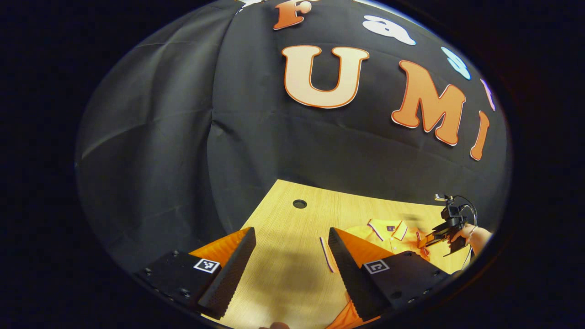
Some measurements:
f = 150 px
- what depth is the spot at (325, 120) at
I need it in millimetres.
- The spot at (325, 120) sits about 528 mm away.
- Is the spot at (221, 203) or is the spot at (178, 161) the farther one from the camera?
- The spot at (221, 203), it's more distant.
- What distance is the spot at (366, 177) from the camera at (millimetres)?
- About 592 mm.
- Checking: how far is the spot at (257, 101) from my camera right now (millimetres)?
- I'd estimate 522 mm.
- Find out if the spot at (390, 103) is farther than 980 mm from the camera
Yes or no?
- No
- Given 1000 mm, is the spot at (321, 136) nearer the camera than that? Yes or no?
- Yes
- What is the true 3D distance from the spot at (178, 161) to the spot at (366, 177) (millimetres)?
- About 773 mm, straight-line.
